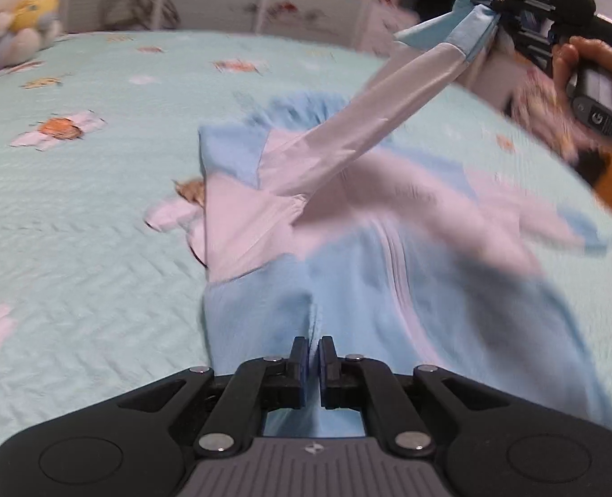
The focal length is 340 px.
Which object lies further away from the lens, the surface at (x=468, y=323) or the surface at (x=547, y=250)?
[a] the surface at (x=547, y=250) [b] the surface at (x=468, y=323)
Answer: [a]
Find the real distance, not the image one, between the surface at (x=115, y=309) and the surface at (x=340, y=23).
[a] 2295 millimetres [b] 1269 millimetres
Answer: [a]
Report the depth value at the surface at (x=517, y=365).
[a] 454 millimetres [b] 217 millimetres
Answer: [b]
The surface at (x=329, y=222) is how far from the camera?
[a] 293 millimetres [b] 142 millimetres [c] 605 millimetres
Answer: [a]
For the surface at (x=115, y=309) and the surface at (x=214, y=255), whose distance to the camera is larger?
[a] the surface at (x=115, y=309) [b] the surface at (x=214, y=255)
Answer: [b]
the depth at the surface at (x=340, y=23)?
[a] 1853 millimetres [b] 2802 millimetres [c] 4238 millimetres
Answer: [a]
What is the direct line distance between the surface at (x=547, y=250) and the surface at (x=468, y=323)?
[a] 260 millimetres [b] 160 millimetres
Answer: [a]
